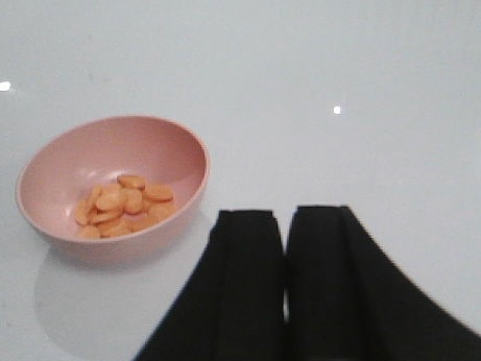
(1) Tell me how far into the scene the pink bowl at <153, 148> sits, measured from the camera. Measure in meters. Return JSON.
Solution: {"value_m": 0.434}
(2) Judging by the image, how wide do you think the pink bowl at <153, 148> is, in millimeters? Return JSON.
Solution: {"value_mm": 130}
